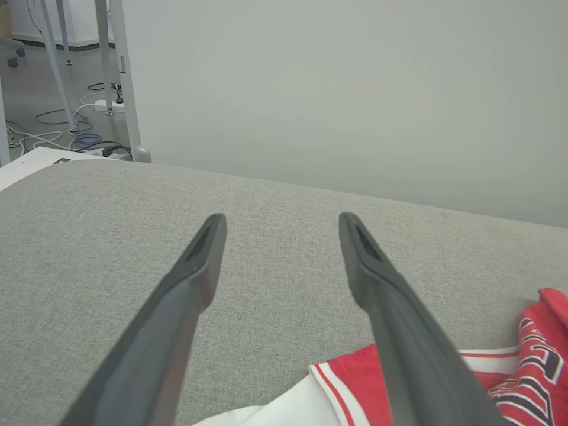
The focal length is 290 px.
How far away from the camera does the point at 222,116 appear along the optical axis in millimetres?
643

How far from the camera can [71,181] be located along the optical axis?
1.251 ft

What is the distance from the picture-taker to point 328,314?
266 millimetres

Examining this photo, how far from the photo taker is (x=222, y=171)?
728 mm

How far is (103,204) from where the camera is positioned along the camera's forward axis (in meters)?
0.34

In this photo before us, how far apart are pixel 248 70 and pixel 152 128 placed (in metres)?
0.28

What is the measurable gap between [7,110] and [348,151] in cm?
170.9

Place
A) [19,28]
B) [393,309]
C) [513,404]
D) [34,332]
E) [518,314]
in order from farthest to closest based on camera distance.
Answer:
[19,28], [518,314], [34,332], [513,404], [393,309]

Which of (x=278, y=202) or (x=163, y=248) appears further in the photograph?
(x=278, y=202)

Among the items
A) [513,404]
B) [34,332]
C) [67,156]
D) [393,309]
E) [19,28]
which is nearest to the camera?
[393,309]

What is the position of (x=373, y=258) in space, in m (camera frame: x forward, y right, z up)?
(0.083, 0.025, -0.013)

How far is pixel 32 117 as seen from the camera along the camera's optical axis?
1299mm

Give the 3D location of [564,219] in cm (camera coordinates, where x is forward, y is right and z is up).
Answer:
(69.7, 67.4, -1.5)

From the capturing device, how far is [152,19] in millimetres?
536

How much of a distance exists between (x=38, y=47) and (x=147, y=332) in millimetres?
3545

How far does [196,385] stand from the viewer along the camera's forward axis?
0.20 metres

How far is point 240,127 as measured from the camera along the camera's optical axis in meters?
0.65

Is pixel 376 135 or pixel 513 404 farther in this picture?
pixel 376 135

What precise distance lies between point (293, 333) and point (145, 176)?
0.31 m

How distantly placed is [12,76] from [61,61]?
0.51 metres

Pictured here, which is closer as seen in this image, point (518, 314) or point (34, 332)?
point (34, 332)

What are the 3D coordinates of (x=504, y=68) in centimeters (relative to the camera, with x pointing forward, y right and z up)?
(52.2, 40.4, 26.5)

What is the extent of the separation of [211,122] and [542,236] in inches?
25.67
